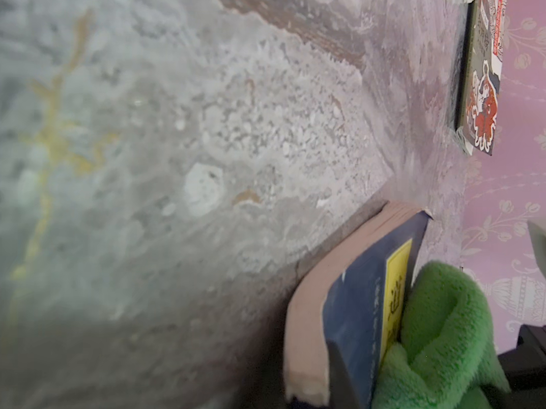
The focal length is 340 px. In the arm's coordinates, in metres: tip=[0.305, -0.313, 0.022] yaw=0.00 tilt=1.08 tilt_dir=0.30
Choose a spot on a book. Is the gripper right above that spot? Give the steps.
Book: at (349, 296)
Spot straight below the gripper: (281, 347)
Gap right in the image ≈ 0.025 m
Gap up in the image ≈ 0.005 m
Image right, in the arm's axes = (cos(yaw), sin(yaw)) = (cos(0.00), sin(0.00)) = (1.000, 0.000)
Image up, in the arm's axes = (-sin(yaw), cos(yaw)) = (0.000, 1.000)
Move = gap right × image right + gap up × image up = 0.025 × (1.000, 0.000) + 0.005 × (0.000, 1.000) = (0.025, 0.005) m
New position = tip + move = (0.305, -0.313) + (0.025, 0.005) = (0.330, -0.308) m
Length of the move = √(0.025² + 0.005²) = 0.025 m
Lined up (within 0.02 m)? 0.025 ≥ 0.02, so no
